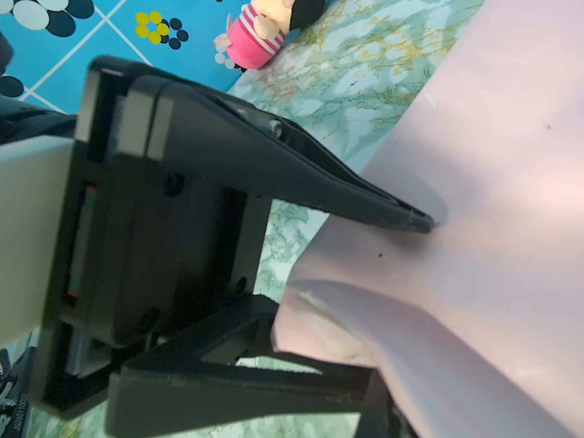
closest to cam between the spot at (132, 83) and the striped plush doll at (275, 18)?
The spot at (132, 83)
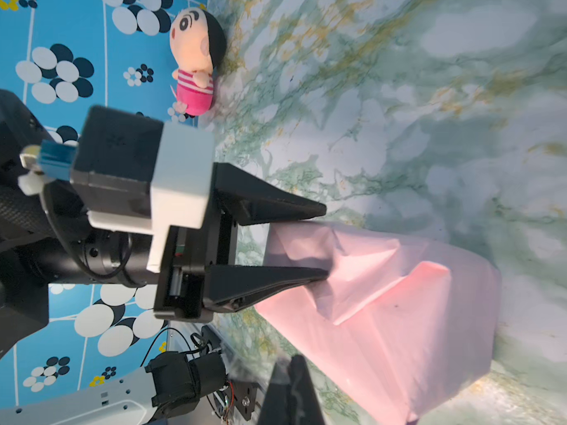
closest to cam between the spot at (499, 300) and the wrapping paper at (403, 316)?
The wrapping paper at (403, 316)
